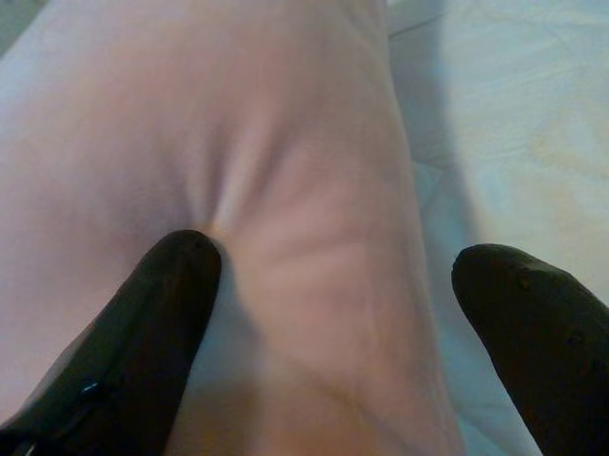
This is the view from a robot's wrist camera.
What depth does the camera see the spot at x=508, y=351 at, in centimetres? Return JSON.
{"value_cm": 8.2}
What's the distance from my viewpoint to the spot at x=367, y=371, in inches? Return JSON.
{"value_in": 3.5}
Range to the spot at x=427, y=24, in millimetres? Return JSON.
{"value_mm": 285}
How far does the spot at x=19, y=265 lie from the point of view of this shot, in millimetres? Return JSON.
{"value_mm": 92}
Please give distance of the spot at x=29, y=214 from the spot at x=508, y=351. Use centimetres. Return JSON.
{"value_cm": 11.5}
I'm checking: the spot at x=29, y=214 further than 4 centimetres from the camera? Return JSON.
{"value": true}
